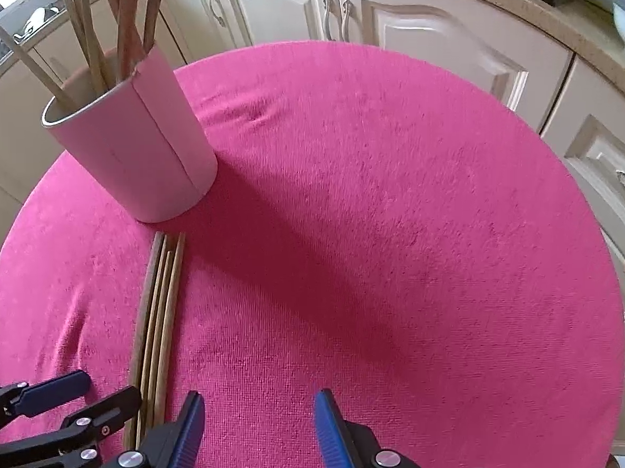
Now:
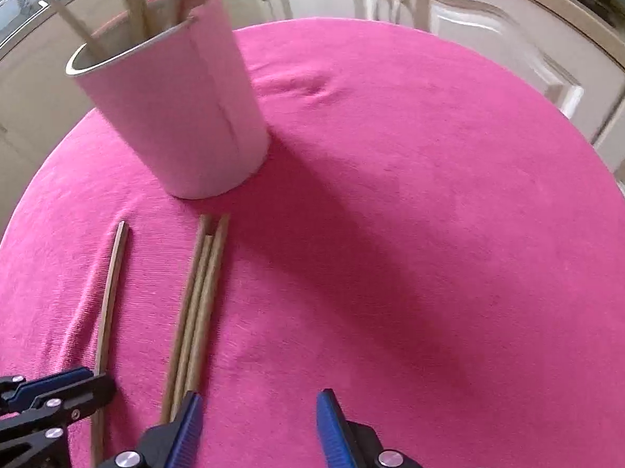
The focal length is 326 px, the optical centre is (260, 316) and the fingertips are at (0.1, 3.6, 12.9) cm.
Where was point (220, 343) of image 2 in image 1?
[183, 341]
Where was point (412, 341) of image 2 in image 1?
[351, 325]
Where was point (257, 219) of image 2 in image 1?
[209, 234]
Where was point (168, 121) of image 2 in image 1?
[127, 160]
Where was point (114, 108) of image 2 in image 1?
[82, 152]
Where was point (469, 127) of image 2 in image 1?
[399, 129]
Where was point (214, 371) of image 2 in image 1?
[179, 364]
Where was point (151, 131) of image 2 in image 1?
[114, 168]
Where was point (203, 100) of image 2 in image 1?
[153, 140]
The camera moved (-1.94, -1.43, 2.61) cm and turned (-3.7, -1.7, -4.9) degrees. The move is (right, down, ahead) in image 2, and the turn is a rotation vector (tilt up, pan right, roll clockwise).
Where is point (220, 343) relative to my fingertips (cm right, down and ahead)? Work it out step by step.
In image 1: (183, 341)
Lens distortion: small
With the camera's turn undone = (183, 341) rotated by (3.7, 1.7, 4.9) degrees = (192, 314)
Disparity in y = 314 − 343 = -29 px
Pixels from centre = 314 − 316 = -2 px
Depth = (focal length × move down − pixels from centre × move ahead) / disparity = (326 × (-1.43) − (-2) × 2.61) / (-29) = (-466.18 − (-5.22)) / (-29) = -460.96 / (-29) = 15.9 cm
Right of the camera = (x − centre x) × depth / focal length = (220 − 260) × 15.9 / 326 = -2.0 cm
Down from the camera = (y − centre y) × depth / focal length = (343 − 316) × 15.9 / 326 = 1.3 cm
From the fingertips = (right, down, depth) − fingertips = (-2.0, 1.3, 15.9) − (0.1, 3.6, 12.9) = (-2.1, -2.3, 3.0) cm
Between the fingers? no
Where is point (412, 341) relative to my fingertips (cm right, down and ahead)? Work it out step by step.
In image 1: (351, 325)
Lens distortion: too large to triangulate
Depth by eye ≈ 13.8 cm
Right of the camera ≈ 7.0 cm
Down from the camera ≈ 1.1 cm
From the fingertips = (right, down, depth) − fingertips = (7.0, 1.1, 13.8) − (0.1, 3.6, 12.9) = (6.9, -2.5, 0.9) cm
Between the fingers? no
